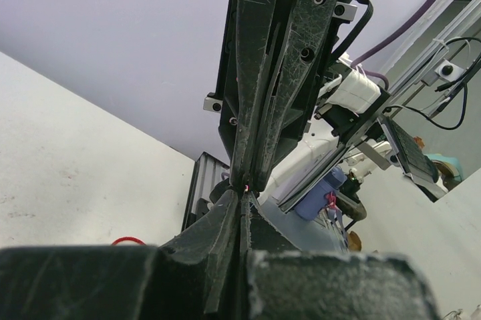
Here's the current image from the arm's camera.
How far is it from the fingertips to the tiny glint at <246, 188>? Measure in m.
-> 0.007 metres
